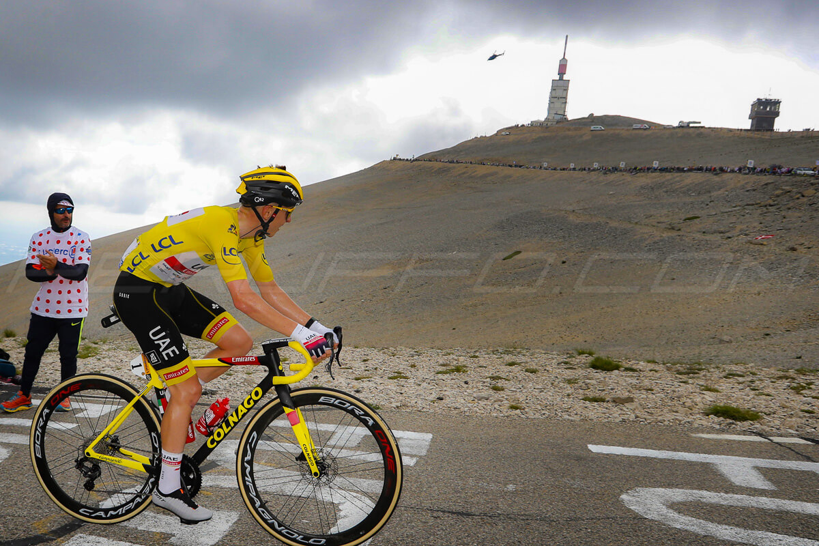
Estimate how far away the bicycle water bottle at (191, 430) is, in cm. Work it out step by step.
Edges: (190, 417), (186, 443)
Actual size ≈ 16.2 cm
Size in the image = √((190 - 186)² + (443 - 417)²) = 26 px
Focal length ≈ 490 px
Depth = focal length · actual size / size in the image = 490 · 16.2 / 26 = 305.3 cm
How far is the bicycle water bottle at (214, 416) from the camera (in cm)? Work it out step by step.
Edges: (228, 398), (199, 432)
Actual size ≈ 28.1 cm
Size in the image = √((228 - 199)² + (432 - 398)²) = 45 px
Depth = focal length · actual size / size in the image = 490 · 28.1 / 45 = 306.0 cm
